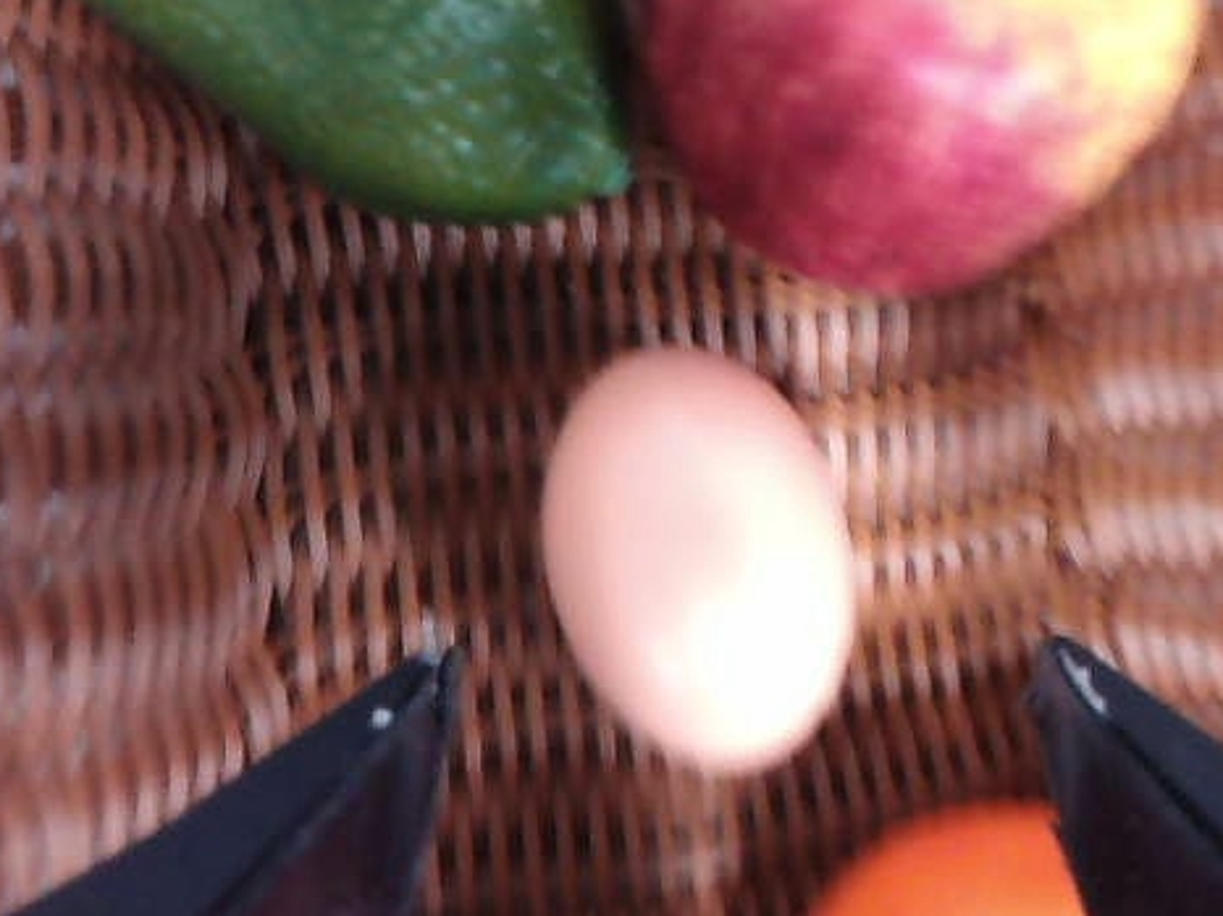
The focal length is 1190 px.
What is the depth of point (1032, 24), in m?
0.134
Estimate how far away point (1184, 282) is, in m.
0.183
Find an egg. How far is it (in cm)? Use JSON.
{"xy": [699, 557], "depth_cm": 15.9}
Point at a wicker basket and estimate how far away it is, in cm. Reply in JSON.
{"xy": [227, 421], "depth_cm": 17.9}
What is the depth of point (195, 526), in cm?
17.1
